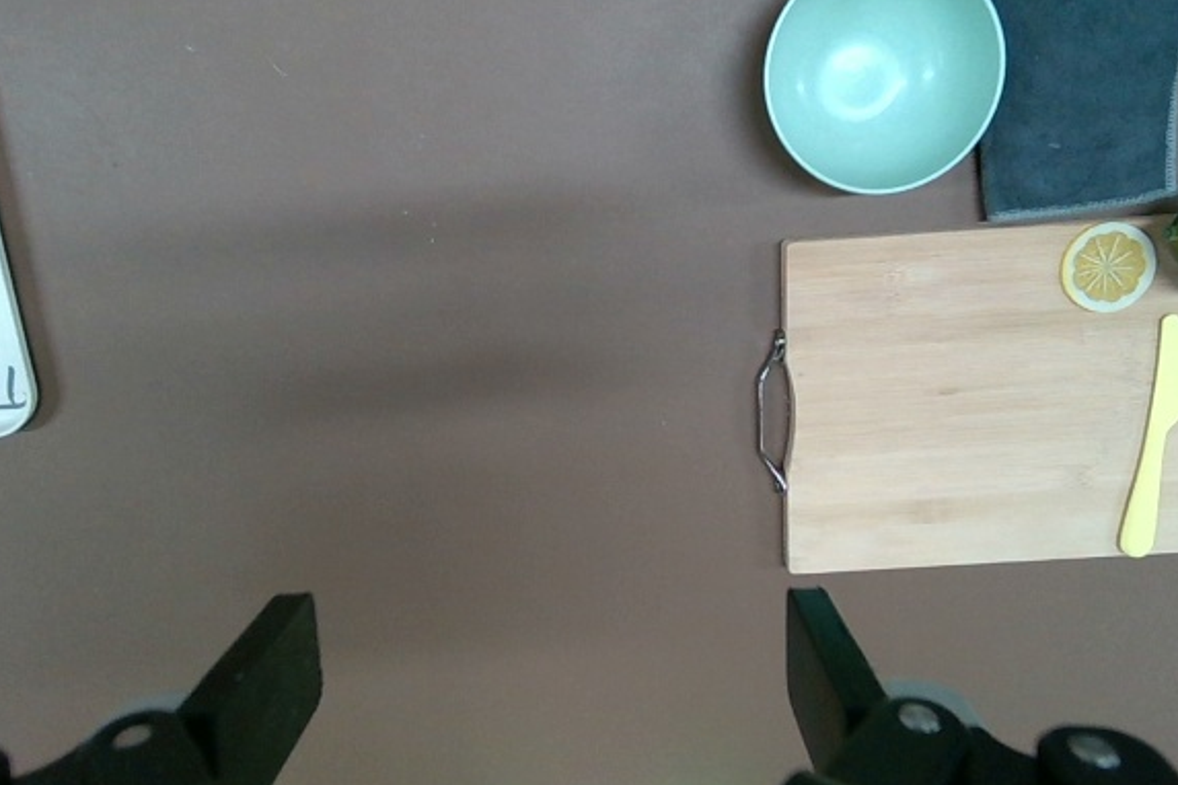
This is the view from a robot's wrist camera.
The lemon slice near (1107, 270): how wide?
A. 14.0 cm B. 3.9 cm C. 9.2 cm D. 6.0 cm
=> D.
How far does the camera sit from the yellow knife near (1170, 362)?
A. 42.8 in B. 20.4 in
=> B.
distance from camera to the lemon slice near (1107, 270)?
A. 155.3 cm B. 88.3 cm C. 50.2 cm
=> C.
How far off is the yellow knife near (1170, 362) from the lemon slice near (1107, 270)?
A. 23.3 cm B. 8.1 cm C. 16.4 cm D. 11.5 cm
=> B.
